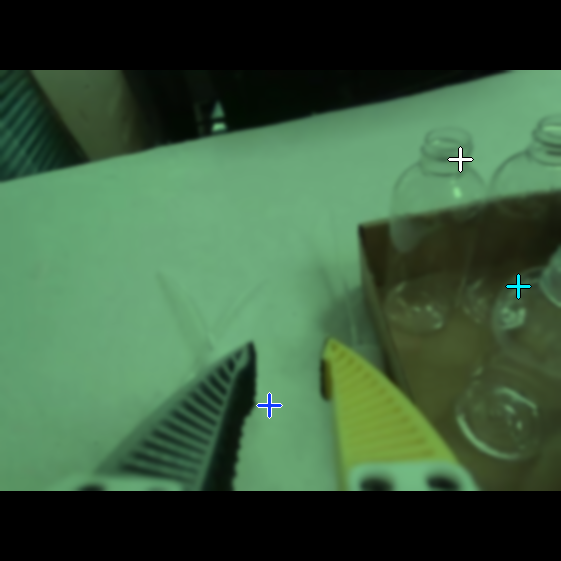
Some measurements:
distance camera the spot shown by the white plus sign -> 15.9 cm.
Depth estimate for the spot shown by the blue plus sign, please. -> 21.9 cm.
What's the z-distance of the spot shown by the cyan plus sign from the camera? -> 13.4 cm.
